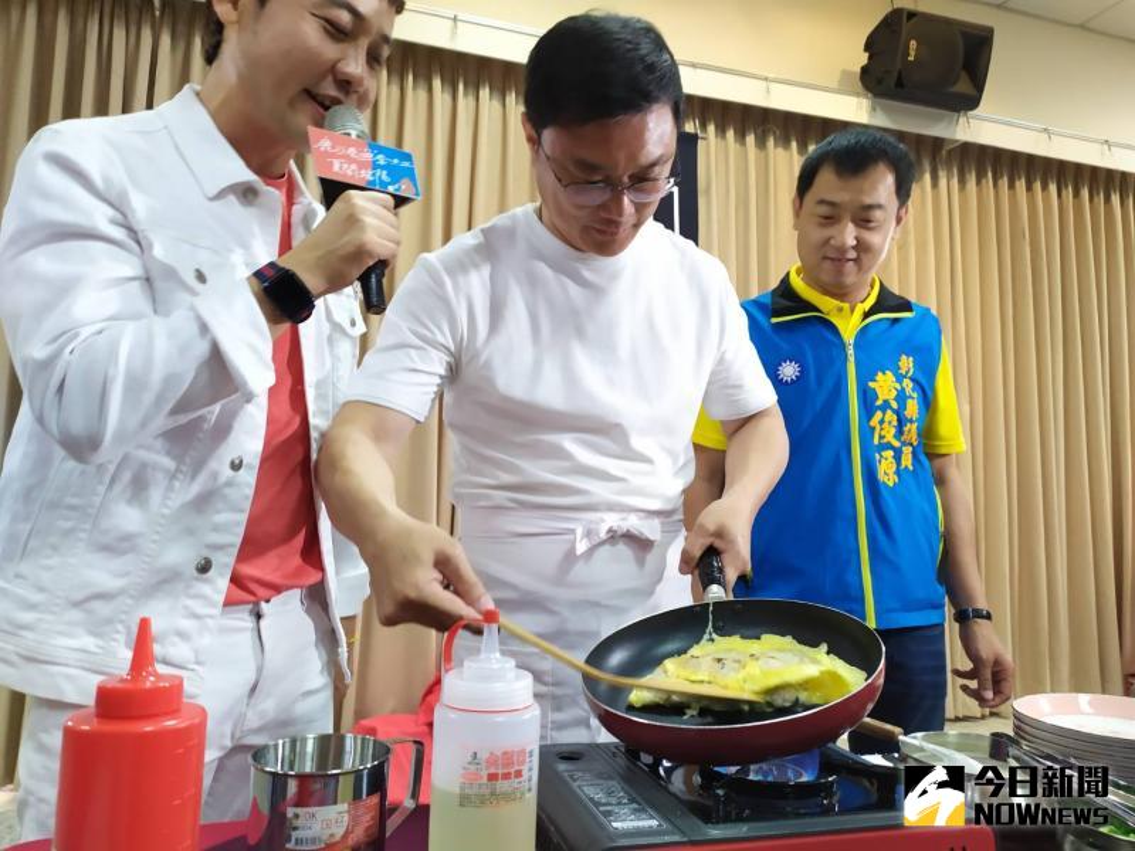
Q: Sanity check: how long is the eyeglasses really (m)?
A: It comes to about 0.12 meters.
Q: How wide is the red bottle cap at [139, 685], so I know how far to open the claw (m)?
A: The red bottle cap at [139, 685]: about 0.06 meters.
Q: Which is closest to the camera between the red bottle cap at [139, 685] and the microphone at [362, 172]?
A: Closer: the red bottle cap
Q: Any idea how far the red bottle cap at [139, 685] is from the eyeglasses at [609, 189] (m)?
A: Roughly 0.70 meters in a straight line.
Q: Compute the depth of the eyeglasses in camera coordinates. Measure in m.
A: 1.24 meters or so.
